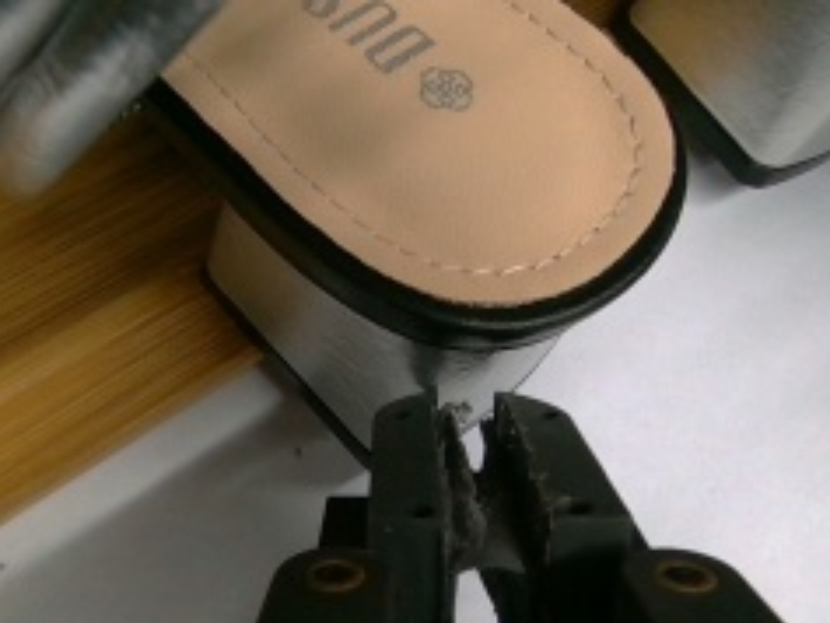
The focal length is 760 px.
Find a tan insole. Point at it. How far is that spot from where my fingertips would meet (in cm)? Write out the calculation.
Where the fingertips would meet: at (467, 470), depth ≈ 11.4 cm
Tan insole: at (450, 124), depth ≈ 9.3 cm
Forward = object depth - fingertip depth = 9.3 - 11.4 = -2.1 cm
Right of the fingertips ≈ -0.4 cm
Down from the fingertips ≈ -4.4 cm
Total distance = √(forward² + right² + down²) = √((-2.1)² + (-0.4)² + (-4.4)²) = 4.9 cm
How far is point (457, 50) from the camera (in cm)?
9.7
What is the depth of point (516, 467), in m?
0.090
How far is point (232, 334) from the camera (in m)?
0.132
